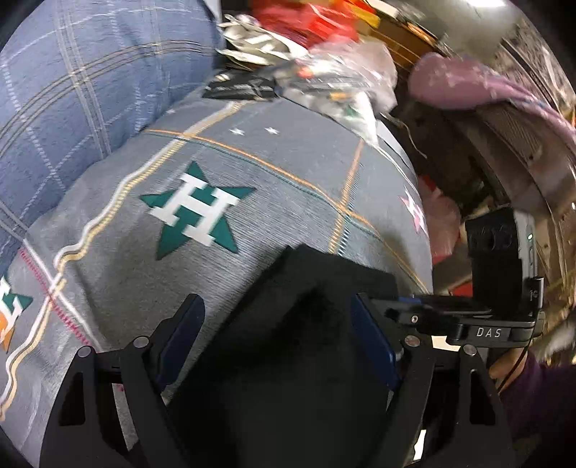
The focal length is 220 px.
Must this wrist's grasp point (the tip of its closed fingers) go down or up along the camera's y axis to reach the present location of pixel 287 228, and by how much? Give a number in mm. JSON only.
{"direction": "up", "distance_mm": 41}

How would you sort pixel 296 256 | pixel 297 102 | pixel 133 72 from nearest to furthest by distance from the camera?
pixel 296 256 < pixel 133 72 < pixel 297 102

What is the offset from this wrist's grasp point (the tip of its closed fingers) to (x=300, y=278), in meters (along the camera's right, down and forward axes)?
(0.017, -0.005, 0.022)

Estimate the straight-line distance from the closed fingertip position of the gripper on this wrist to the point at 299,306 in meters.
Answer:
0.023

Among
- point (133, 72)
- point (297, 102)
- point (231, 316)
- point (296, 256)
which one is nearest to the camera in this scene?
point (231, 316)

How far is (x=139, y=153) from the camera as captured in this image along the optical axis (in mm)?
191

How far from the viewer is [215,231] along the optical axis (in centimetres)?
16.3

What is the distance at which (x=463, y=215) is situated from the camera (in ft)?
1.732

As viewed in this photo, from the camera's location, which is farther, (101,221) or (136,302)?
(101,221)

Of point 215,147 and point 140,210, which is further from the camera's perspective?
point 215,147

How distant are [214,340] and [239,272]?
50 mm

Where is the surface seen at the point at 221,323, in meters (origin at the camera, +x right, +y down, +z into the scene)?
(-0.036, 0.056, 0.132)

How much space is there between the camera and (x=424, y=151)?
60.9 cm

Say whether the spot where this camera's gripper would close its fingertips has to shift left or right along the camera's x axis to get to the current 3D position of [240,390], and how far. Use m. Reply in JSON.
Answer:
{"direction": "left", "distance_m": 0.022}

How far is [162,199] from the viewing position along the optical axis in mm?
165

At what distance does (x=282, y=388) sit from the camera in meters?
0.113

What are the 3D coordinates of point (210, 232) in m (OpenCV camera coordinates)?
(-0.050, -0.003, 0.162)

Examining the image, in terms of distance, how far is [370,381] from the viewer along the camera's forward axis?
122mm

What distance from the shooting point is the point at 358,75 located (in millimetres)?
315

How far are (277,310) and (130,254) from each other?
11.2 centimetres

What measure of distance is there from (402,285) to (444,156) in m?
0.626

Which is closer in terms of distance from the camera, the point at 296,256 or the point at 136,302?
the point at 136,302

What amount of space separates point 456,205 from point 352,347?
2.307ft

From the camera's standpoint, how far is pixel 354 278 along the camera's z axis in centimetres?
15.8

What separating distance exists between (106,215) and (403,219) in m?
0.335

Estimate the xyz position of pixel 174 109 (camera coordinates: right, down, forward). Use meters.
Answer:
(-0.150, -0.184, 0.260)

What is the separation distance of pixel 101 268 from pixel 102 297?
0.072 ft
